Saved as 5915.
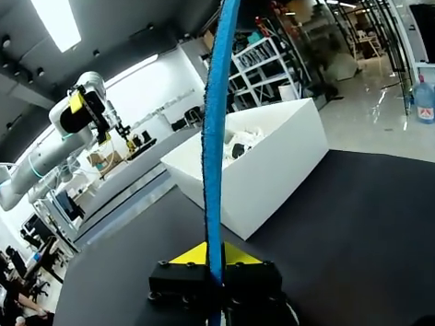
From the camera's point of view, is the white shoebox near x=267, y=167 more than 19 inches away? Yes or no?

no

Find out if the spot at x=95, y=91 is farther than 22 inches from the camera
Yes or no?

no

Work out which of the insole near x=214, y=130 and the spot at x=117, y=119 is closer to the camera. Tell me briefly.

The insole near x=214, y=130, it seems.

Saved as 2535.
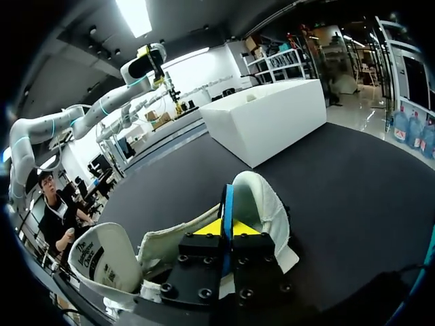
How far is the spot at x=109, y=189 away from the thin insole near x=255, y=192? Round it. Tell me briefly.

Close to 190 inches.

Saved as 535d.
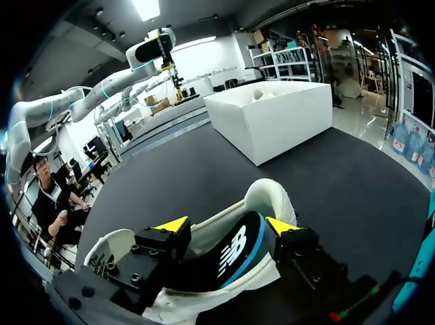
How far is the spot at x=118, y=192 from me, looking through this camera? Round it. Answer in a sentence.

The depth is 17 inches.

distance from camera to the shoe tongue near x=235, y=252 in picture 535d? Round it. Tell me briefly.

4 inches from the camera.

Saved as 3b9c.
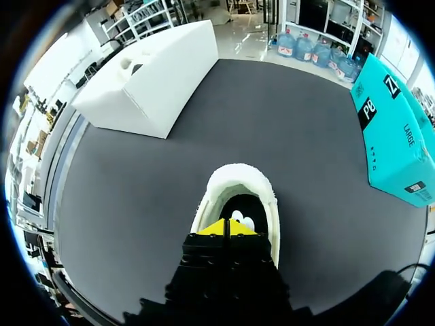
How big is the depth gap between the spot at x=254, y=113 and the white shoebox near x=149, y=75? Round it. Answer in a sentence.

The gap is 4 inches.

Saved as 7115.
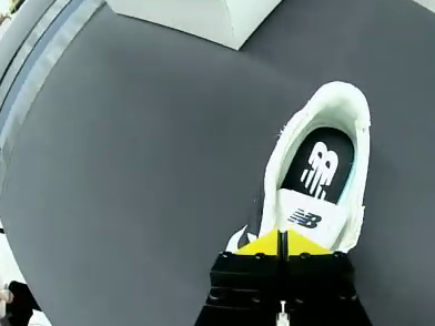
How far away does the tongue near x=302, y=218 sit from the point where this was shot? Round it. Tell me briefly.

Roughly 5 inches.

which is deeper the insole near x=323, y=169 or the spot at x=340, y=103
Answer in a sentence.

The insole near x=323, y=169 is further.

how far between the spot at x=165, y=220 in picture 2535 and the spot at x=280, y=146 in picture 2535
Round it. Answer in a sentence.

I'd say 13 inches.

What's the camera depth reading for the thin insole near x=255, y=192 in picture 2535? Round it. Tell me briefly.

Roughly 4 inches.

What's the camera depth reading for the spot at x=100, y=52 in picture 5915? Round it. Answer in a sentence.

It's about 135 inches away.

